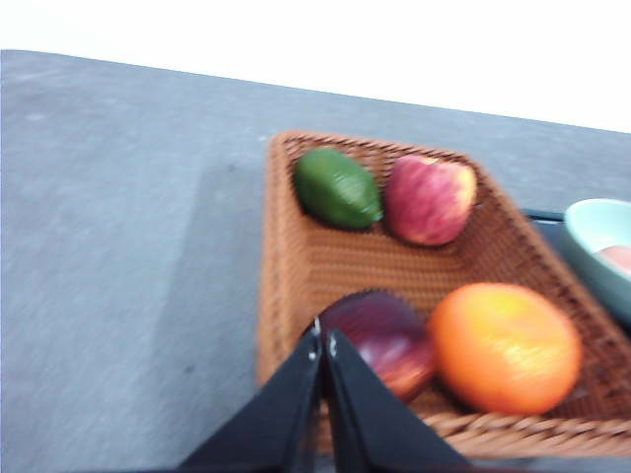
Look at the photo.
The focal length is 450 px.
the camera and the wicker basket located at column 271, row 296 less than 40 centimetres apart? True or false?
True.
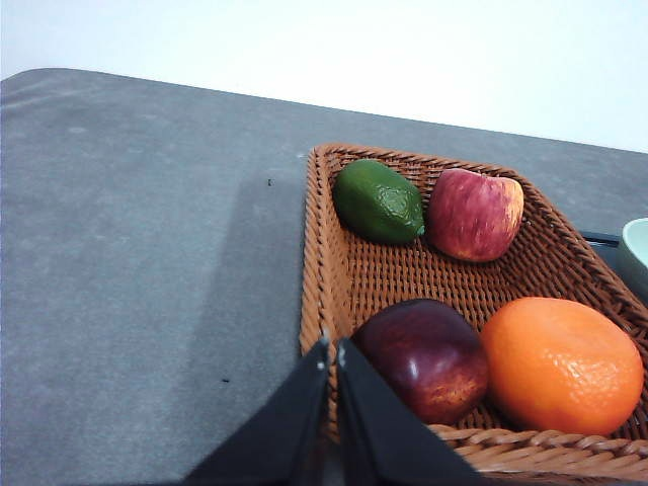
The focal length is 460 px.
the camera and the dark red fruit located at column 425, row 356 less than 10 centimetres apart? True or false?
False.
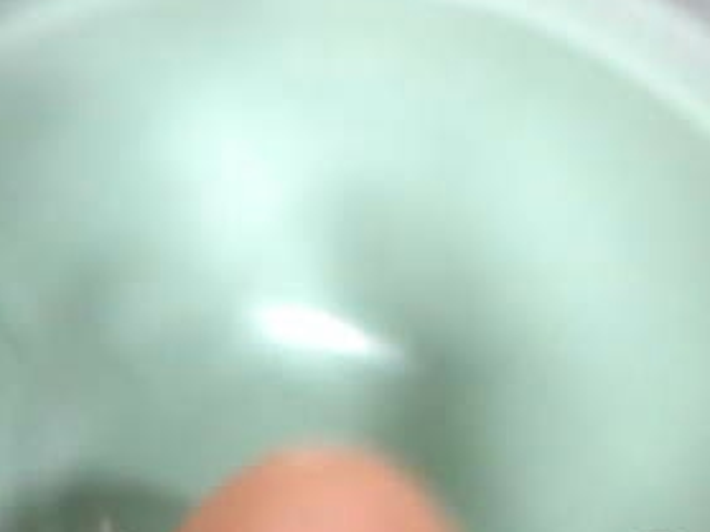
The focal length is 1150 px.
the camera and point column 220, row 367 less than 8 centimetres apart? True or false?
False.
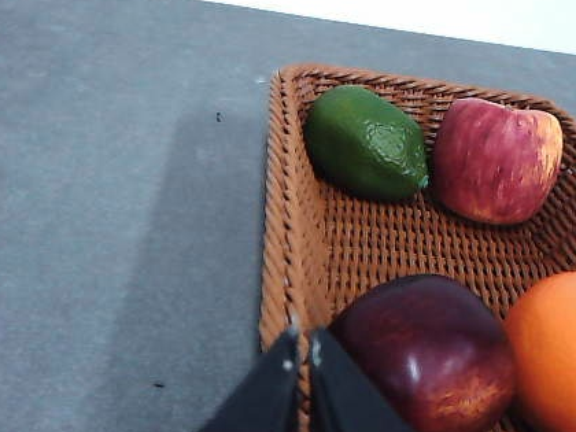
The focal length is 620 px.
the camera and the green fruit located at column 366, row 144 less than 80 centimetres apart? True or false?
True.
